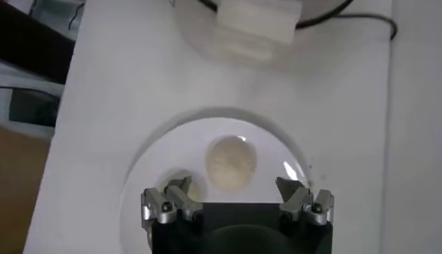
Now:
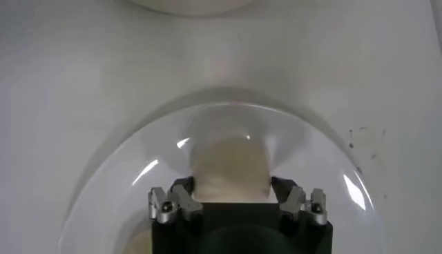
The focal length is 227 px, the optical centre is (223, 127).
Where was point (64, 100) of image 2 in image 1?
[147, 94]
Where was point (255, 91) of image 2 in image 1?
[259, 116]
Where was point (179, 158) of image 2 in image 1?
[205, 144]
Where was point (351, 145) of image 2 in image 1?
[310, 166]
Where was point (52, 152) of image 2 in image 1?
[132, 122]
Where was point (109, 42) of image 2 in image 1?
[180, 66]
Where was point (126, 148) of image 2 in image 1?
[178, 130]
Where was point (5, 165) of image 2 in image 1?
[106, 122]
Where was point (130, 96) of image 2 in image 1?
[184, 101]
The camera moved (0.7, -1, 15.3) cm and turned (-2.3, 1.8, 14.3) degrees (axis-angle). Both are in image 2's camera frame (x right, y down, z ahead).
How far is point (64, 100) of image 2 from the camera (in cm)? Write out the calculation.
Match in image 1: (147, 94)
Lens distortion: small
With the camera's turn undone = (147, 94) rotated by (2.3, -1.8, -14.3) degrees = (132, 105)
Parallax in x = 132 − 64 = 68 px
Pixels from centre = 132 − 223 = -91 px
Depth = (focal length × move right − pixels from centre × move ahead) / parallax = (227 × 0.7 − (-91) × 15.3) / 68 = (158.9 − (-1392.3)) / 68 = 1551.2 / 68 = 22.8 cm
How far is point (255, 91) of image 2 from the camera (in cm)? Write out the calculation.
Match in image 1: (259, 116)
Lens distortion: small
With the camera's turn undone = (259, 116) rotated by (2.3, -1.8, -14.3) degrees = (247, 99)
Parallax in x = 247 − 255 = -8 px, too small to triangulate
Depth by eye ≈ 25.4 cm
